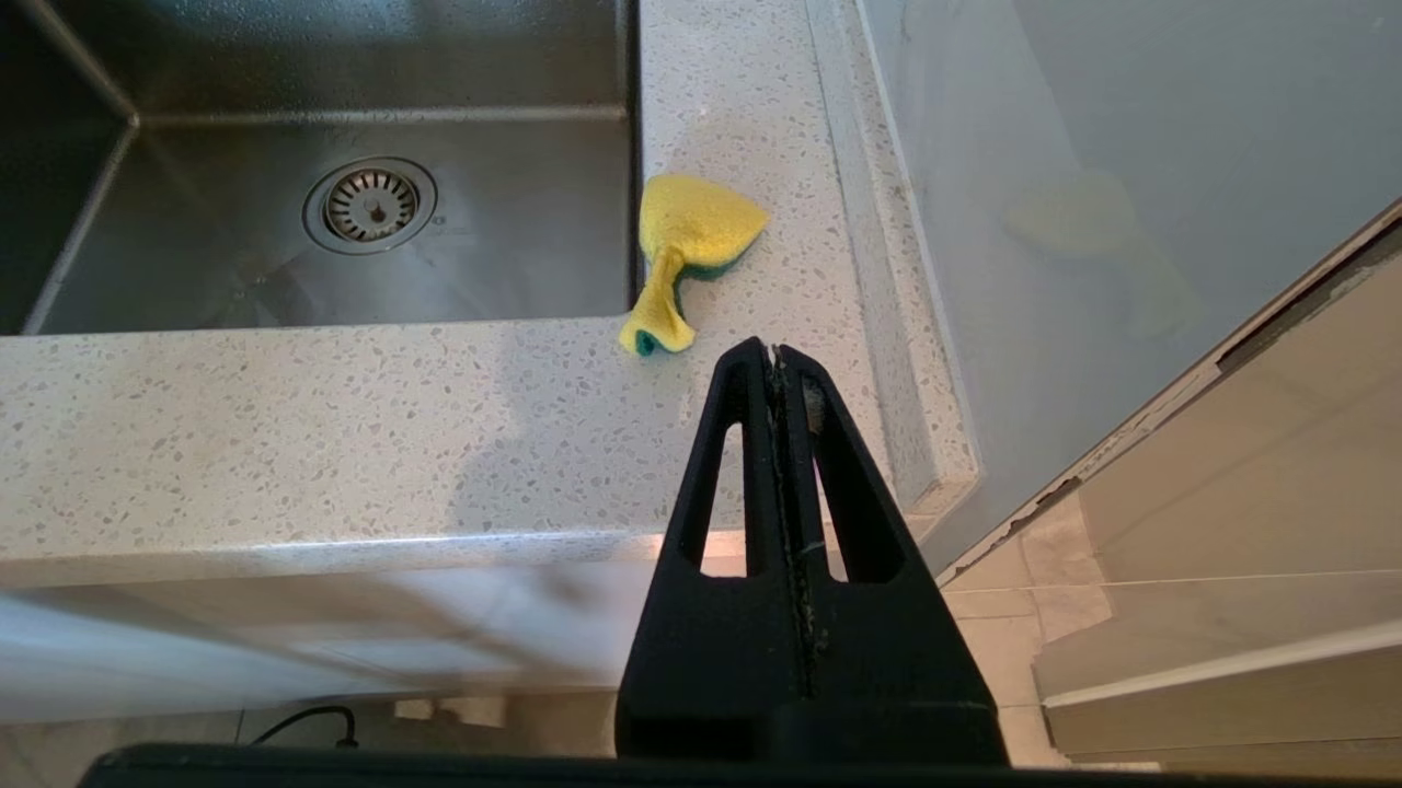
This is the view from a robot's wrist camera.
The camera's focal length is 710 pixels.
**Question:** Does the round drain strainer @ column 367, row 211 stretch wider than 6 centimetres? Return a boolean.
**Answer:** true

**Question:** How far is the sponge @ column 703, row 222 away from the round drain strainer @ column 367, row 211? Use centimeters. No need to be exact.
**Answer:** 44 centimetres

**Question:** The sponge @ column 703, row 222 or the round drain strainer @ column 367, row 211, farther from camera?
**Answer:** the round drain strainer

